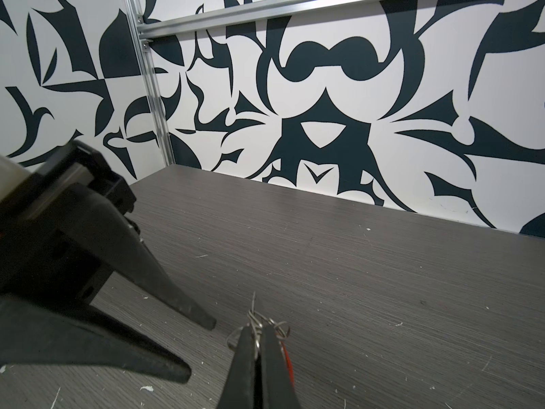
Prompt: For pixel (x=505, y=327) and pixel (x=287, y=193), which is farther from the camera?
Response: pixel (x=287, y=193)

Prompt: For pixel (x=259, y=360) and pixel (x=110, y=106), which is farther from the camera?
Response: pixel (x=110, y=106)

Prompt: For pixel (x=456, y=18) and pixel (x=308, y=72), which is farther from the camera?
Response: pixel (x=308, y=72)

Prompt: Quick check: how far is pixel (x=308, y=72) from pixel (x=110, y=106) in centimeters? Number only.
Response: 59.4

